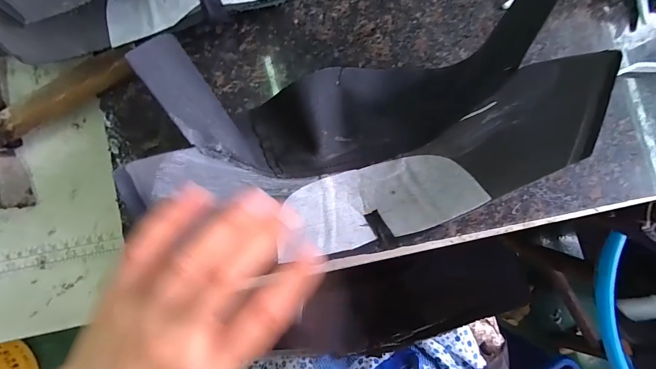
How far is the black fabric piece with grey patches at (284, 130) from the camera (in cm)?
21.0
